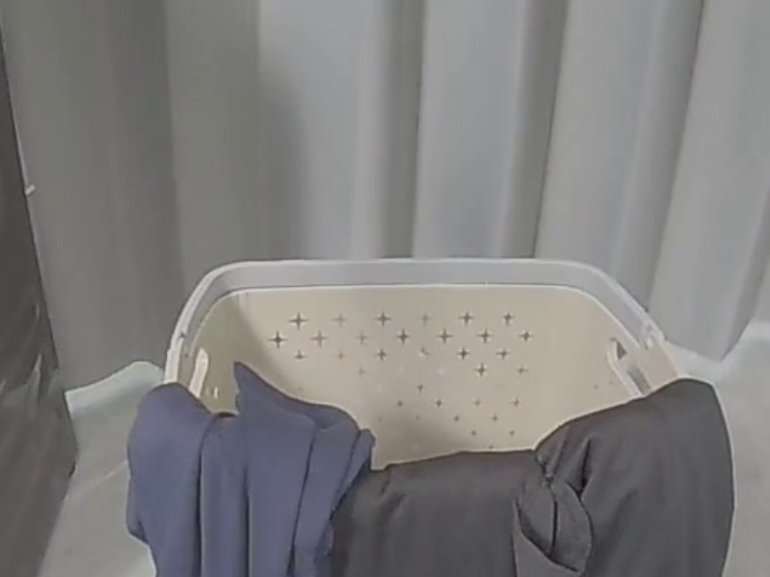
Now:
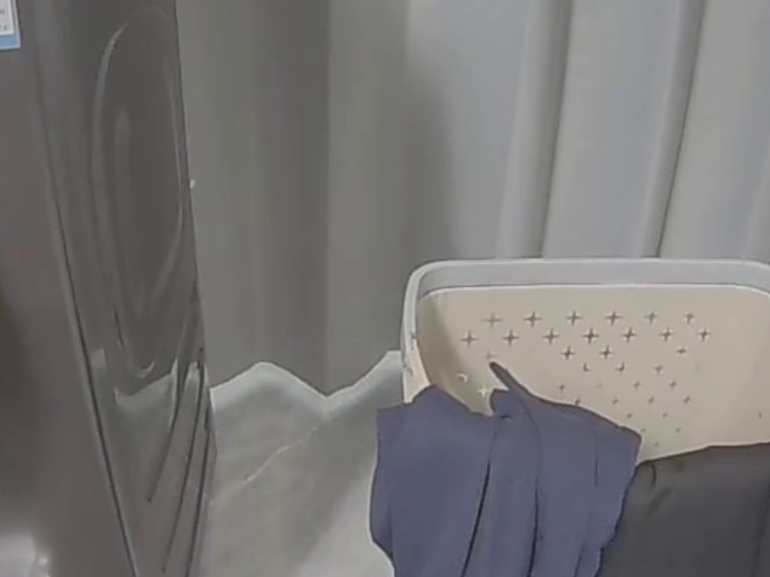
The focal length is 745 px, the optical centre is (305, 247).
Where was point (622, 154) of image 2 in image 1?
[478, 155]
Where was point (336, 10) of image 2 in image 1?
[172, 18]
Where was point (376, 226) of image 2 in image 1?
[233, 229]
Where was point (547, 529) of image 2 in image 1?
[254, 527]
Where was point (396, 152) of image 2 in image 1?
[251, 155]
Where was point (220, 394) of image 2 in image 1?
[88, 393]
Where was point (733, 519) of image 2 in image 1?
[476, 528]
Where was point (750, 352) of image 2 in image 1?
[573, 355]
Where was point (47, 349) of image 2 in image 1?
out of view
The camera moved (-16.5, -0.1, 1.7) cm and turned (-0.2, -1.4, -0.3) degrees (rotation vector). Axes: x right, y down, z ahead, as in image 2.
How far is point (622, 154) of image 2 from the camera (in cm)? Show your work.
Match in image 1: (478, 155)
Lens distortion: too large to triangulate
Depth by eye: about 92.7 cm
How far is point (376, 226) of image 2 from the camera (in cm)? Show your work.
Match in image 1: (233, 229)
Lens distortion: small
With the camera's turn undone = (233, 229) rotated by (0.2, 1.4, 0.3) degrees = (251, 226)
Shift in x = 251 - 376 = -125 px
Pixels from centre = 251 - 305 = -54 px
Depth = (focal length * move right - pixels from centre * move ahead) / shift = (745 * (-16.5) - (-54) * 1.7) / (-125) = (-12292.5 - (-91.8)) / (-125) = -12200.7 / (-125) = 97.6 cm
